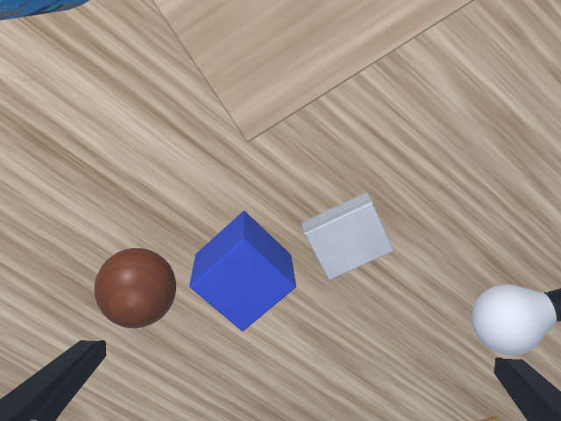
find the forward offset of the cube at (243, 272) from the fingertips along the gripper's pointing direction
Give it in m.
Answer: about 0.108 m
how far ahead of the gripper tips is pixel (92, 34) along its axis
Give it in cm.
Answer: about 11.6 cm
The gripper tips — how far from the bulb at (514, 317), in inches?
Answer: about 6.9 in
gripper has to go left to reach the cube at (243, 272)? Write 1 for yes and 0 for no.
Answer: 1
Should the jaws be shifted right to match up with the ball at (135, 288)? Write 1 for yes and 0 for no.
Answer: 0
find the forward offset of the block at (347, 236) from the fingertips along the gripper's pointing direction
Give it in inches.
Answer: about 5.2 in
